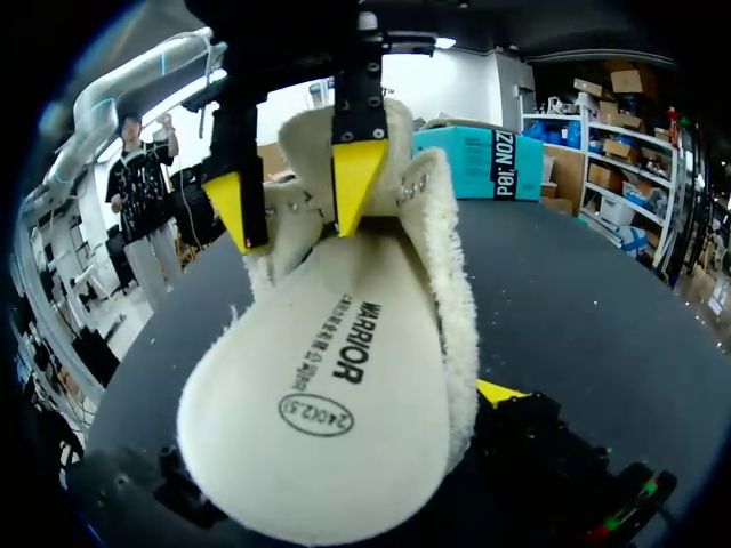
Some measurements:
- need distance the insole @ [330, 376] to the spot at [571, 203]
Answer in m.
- 2.234 metres.
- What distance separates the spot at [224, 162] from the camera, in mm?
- 79 millimetres.
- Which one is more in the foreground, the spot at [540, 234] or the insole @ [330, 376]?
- The insole @ [330, 376].
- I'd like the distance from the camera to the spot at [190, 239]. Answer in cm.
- 182.9 centimetres.
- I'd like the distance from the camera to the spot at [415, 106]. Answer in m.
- 2.642 metres.
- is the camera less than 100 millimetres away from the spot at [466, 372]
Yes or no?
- Yes.
